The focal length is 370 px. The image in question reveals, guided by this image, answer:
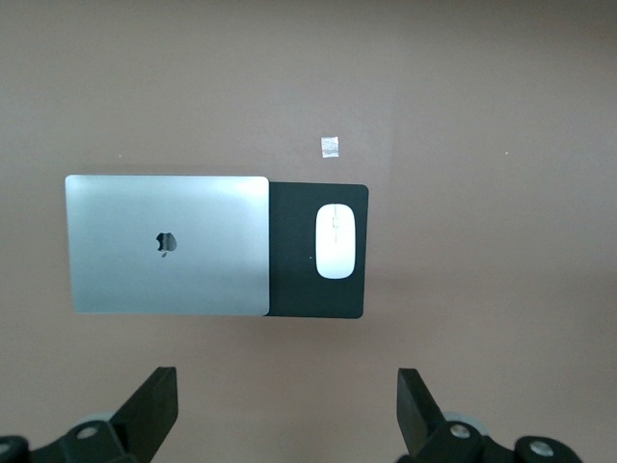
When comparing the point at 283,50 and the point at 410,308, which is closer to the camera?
the point at 283,50

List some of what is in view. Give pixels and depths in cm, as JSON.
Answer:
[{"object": "mat", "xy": [318, 290], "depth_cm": 58.1}]

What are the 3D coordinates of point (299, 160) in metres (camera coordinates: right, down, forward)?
(-0.018, -0.112, 0.560)

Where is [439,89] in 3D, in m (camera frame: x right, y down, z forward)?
(0.188, -0.216, 0.547)

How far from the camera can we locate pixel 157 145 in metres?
0.559

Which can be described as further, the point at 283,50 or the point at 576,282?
the point at 576,282

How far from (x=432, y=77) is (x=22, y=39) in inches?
23.66

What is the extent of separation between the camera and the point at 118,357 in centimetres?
59.8

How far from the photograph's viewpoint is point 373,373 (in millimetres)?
599

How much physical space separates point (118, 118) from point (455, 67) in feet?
1.657

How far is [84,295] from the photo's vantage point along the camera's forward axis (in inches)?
22.75

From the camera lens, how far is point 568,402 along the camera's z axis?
60.4 cm

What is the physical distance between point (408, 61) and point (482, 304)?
0.387m

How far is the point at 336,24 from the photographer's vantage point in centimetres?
53.7

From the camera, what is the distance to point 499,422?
1.995 feet

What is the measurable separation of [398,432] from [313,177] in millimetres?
437

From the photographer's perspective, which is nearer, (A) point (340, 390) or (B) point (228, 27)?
(B) point (228, 27)

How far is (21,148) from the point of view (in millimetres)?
561
